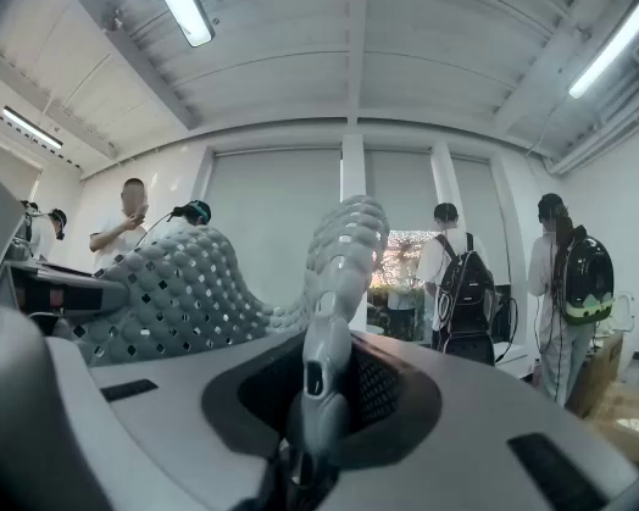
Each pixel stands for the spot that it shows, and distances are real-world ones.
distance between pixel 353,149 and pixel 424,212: 3.0 ft
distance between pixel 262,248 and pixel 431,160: 6.3 ft
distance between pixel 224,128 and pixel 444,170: 7.5 ft
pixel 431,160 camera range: 5.2 ft
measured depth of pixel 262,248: 5.4 ft
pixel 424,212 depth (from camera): 5.0 ft
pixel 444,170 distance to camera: 4.7 ft
